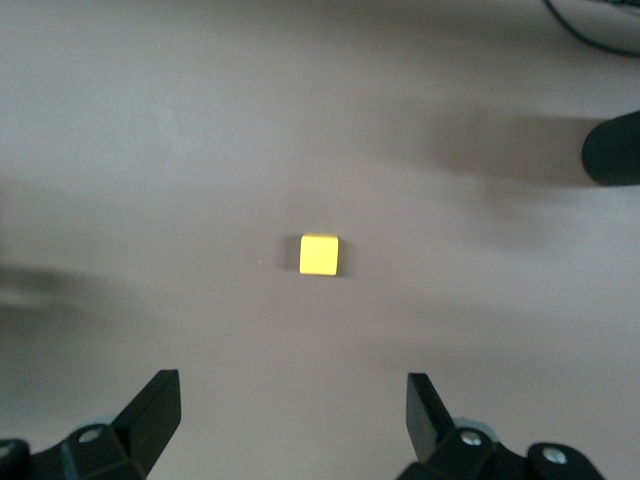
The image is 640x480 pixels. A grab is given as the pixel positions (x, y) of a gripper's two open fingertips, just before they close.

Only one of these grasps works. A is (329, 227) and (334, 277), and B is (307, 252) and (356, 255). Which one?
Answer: A

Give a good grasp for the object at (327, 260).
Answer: [[295, 251], [343, 253]]

